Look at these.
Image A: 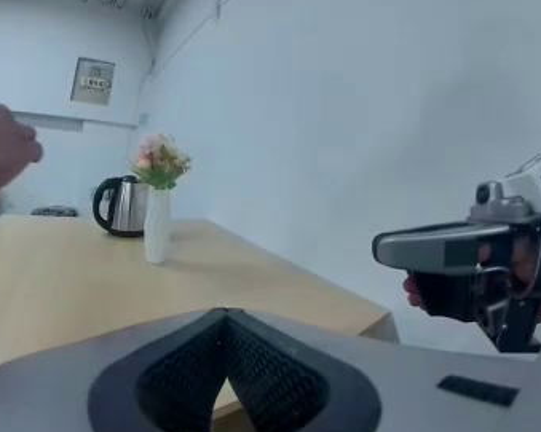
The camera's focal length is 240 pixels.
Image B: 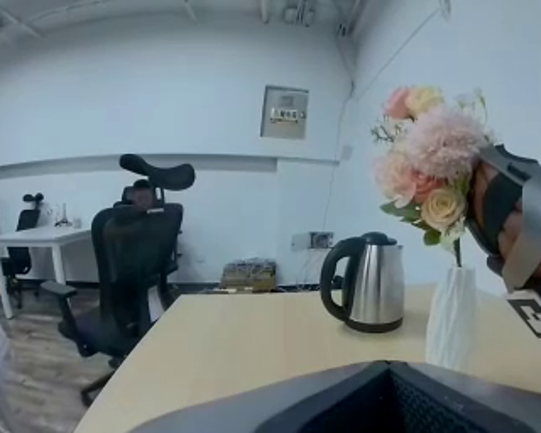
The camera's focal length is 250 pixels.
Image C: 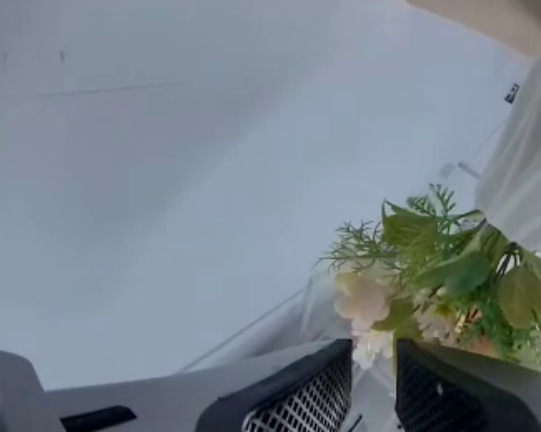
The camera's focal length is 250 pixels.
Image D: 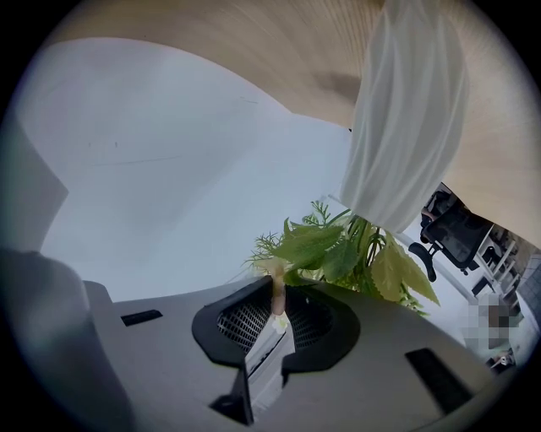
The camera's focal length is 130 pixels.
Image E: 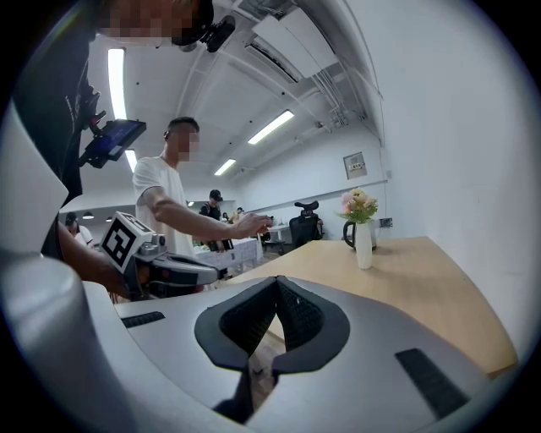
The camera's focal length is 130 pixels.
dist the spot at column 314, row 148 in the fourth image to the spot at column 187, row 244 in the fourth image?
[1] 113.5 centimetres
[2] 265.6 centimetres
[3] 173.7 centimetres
[1] 113.5 centimetres

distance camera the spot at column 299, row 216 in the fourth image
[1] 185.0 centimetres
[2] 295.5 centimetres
[1] 185.0 centimetres

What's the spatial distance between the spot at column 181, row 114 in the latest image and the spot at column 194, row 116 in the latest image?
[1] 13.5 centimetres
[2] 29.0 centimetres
[2] 29.0 centimetres

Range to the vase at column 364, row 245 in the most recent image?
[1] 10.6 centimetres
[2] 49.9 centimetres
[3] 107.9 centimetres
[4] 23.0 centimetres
[2] 49.9 centimetres

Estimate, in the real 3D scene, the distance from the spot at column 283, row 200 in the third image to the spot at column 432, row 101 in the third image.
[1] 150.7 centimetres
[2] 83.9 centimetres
[2] 83.9 centimetres

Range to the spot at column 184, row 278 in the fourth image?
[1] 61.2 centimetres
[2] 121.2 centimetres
[1] 61.2 centimetres

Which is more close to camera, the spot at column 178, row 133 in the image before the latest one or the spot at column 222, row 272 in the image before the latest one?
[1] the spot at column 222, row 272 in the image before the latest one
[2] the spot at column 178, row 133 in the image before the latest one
[2] the spot at column 178, row 133 in the image before the latest one

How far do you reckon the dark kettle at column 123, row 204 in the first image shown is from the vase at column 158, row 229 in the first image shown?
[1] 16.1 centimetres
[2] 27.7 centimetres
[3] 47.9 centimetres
[2] 27.7 centimetres

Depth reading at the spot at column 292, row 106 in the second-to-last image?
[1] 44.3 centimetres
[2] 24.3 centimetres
[1] 44.3 centimetres

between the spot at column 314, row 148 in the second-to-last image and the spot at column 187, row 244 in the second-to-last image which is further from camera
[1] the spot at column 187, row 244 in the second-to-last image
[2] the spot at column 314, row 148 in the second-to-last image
[2] the spot at column 314, row 148 in the second-to-last image

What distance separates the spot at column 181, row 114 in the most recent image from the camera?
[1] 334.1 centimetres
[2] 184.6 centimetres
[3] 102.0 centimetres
[2] 184.6 centimetres

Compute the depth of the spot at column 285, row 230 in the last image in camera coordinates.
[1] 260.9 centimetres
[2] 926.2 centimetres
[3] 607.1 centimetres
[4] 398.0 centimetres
[4] 398.0 centimetres

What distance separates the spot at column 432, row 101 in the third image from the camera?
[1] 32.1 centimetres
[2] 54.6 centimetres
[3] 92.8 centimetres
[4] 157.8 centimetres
[3] 92.8 centimetres

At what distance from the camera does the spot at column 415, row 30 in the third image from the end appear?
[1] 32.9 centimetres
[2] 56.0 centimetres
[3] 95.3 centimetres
[2] 56.0 centimetres

